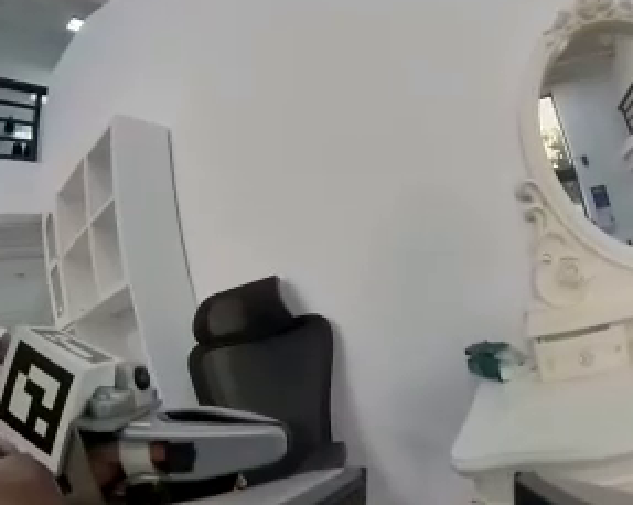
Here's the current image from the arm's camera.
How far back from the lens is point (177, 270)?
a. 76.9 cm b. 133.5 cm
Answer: b. 133.5 cm
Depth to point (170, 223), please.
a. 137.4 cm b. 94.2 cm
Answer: a. 137.4 cm
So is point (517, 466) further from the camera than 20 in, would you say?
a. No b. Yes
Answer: a. No
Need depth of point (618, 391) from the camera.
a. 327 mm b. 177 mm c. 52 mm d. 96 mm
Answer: a. 327 mm
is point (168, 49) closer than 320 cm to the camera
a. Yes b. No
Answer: a. Yes
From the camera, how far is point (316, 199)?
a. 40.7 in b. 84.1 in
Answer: a. 40.7 in
